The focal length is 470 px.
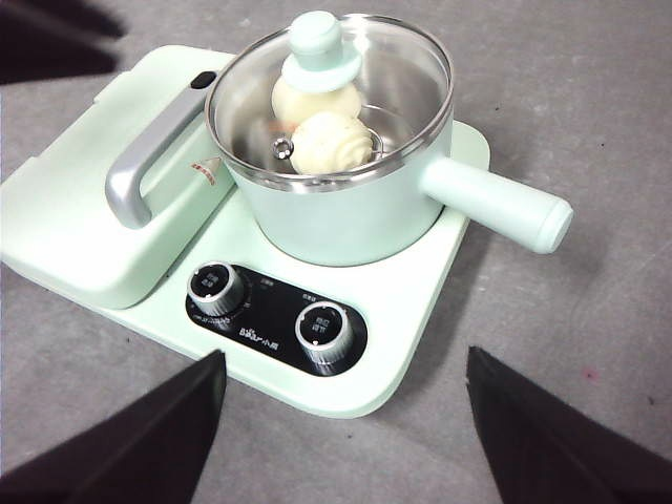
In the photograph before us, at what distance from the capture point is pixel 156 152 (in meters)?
0.33

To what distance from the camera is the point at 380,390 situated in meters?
0.28

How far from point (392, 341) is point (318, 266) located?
78 millimetres

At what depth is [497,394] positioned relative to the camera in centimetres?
9.8

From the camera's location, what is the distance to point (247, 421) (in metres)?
0.33

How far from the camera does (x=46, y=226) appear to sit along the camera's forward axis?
1.148 ft

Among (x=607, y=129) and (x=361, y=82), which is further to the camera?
(x=607, y=129)

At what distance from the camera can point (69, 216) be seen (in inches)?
13.83

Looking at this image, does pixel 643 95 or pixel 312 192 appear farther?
pixel 643 95

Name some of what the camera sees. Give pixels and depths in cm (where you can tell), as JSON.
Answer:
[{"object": "glass lid", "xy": [378, 72]}, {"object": "smooth bun", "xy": [299, 99]}, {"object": "flat grill lid", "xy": [72, 210], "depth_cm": 35.5}, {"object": "small steamer", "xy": [348, 210], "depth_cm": 27.9}, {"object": "ridged bun", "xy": [330, 145], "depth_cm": 31.0}]

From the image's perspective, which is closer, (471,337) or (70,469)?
(70,469)

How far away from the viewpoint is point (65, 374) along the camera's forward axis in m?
0.38

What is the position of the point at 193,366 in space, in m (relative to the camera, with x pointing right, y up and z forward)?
(-0.035, -0.027, 0.110)

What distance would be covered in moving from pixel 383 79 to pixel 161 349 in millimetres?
270

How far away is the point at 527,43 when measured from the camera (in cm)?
52.7

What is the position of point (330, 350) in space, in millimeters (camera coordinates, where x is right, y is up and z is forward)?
(-8, -59, 277)

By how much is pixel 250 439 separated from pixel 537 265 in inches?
9.81

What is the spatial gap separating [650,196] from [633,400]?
176 mm
